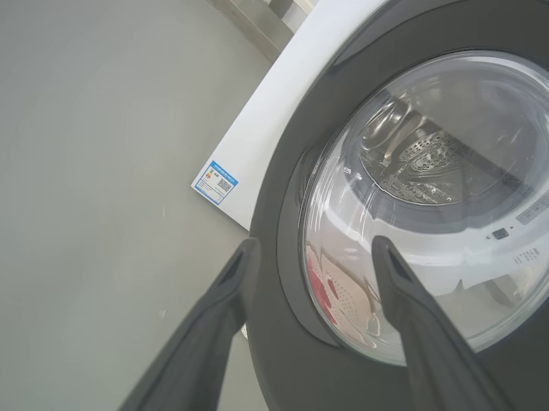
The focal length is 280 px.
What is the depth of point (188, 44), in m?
0.82
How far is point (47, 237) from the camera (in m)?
0.46
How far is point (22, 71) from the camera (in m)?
0.51
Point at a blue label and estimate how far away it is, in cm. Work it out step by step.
Pixel: (215, 182)
Edges: (203, 173), (227, 194)
Span in the image = √((227 - 203)² + (194 - 173)²) = 32 px
Physical span ≈ 6.8 cm
Depth = focal length · physical span / span in the image = 280 · 6.8 / 32 = 59.5 cm
